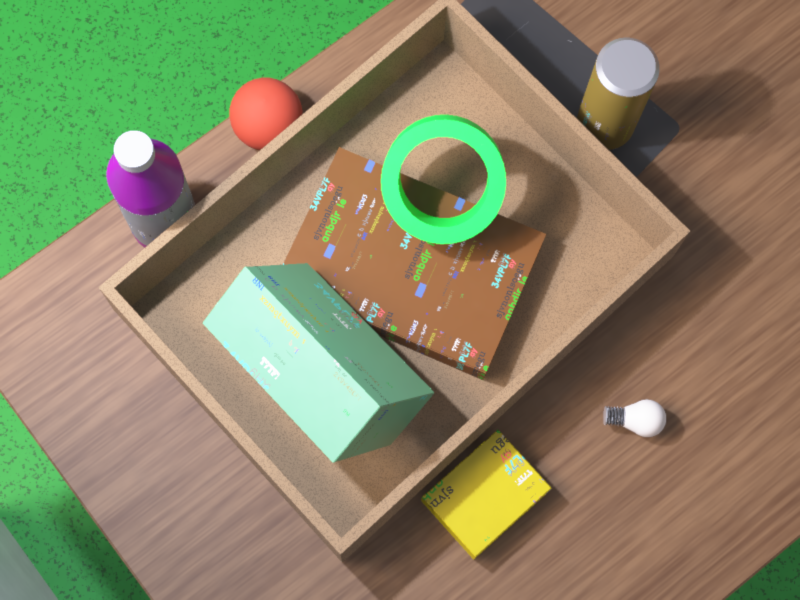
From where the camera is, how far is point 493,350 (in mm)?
1291

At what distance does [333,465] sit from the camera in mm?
1294

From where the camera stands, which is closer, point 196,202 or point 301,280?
point 301,280

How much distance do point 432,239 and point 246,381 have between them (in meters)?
0.206

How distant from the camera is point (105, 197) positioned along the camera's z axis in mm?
2087

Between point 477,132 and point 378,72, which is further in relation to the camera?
point 378,72

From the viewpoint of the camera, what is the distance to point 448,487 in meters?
1.267

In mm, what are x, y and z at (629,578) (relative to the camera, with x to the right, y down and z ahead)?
(194, 236, 1277)

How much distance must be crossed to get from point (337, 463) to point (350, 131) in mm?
304

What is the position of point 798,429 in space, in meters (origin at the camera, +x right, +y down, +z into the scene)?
(0.347, 0.113, 1.313)

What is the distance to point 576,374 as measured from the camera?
52.05 inches

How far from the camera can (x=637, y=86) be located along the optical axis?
1.248m

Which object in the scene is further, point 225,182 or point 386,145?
point 386,145

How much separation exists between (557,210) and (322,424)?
0.324 meters

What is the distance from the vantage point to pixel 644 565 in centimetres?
128.0

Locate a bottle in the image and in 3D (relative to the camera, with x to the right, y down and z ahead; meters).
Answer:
[148, 185], at (-0.201, -0.091, 1.203)

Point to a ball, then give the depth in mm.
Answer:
[263,111], 1312 mm

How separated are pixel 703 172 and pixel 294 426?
0.436 meters

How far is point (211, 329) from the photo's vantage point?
1.217m
